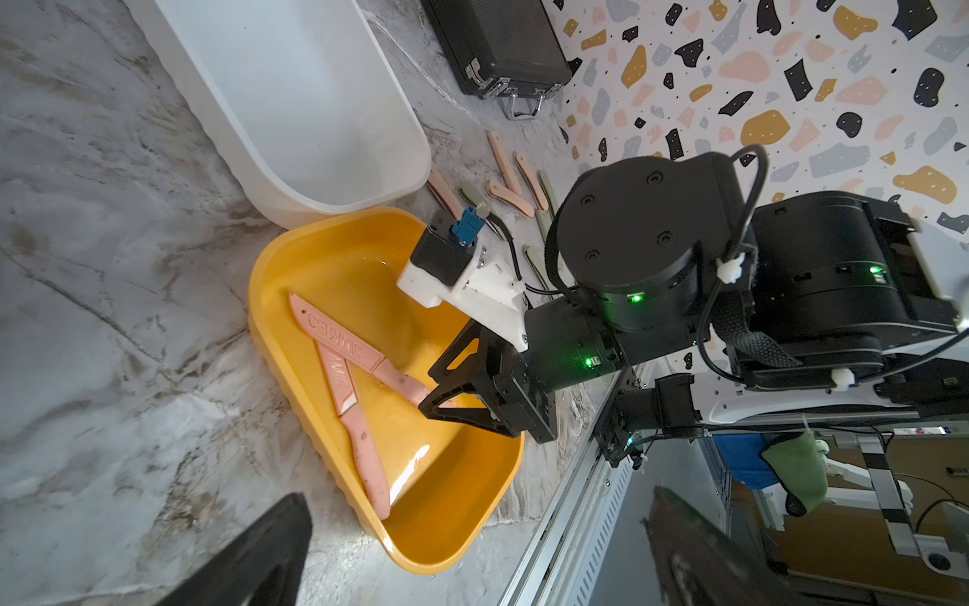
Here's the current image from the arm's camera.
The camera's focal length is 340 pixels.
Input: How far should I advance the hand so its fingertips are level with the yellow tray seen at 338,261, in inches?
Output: Approx. 8.7 inches
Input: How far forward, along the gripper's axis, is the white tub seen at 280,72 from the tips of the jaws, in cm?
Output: Approx. 29.9 centimetres
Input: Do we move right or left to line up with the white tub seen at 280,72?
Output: Left
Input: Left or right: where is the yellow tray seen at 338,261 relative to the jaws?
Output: Left
